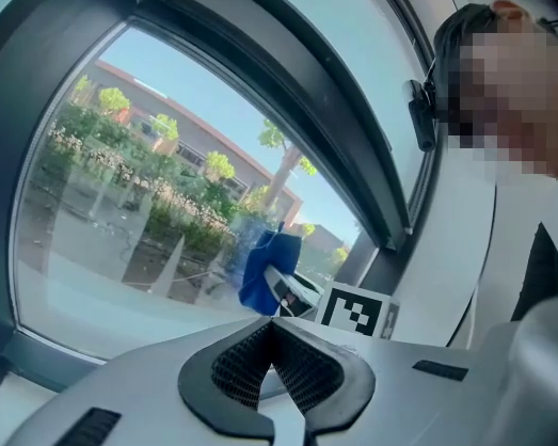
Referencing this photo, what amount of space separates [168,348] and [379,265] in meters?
0.67

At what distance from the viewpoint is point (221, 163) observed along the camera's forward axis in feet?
0.86

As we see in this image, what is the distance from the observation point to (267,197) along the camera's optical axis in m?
0.33

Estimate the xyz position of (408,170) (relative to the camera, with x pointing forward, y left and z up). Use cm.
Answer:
(51.8, -48.6, 20.7)

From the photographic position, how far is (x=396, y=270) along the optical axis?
1.676 feet

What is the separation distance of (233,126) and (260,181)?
112 mm

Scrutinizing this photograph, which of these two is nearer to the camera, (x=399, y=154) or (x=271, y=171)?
(x=271, y=171)

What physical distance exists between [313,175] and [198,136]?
0.799 feet

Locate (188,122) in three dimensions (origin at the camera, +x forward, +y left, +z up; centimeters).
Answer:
(21.0, 13.6, 16.0)

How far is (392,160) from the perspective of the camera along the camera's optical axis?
332 millimetres

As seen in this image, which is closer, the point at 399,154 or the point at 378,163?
the point at 378,163

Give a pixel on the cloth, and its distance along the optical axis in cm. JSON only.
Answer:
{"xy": [267, 270], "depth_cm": 24.8}

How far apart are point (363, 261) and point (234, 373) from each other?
2.113 feet

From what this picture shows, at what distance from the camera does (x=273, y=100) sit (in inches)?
9.08

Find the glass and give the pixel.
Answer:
(114, 202)

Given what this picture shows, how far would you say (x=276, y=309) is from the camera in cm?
23.6

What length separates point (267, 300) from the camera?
9.51 inches

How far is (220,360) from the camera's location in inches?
2.09

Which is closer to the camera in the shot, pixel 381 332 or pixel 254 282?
pixel 381 332
